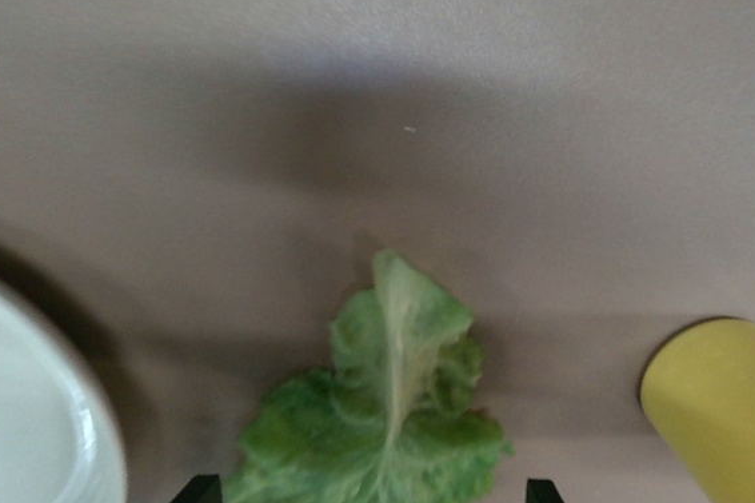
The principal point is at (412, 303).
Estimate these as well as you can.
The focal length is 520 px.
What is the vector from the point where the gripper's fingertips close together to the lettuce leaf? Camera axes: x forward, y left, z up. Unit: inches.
1.8, 0.1, 0.3
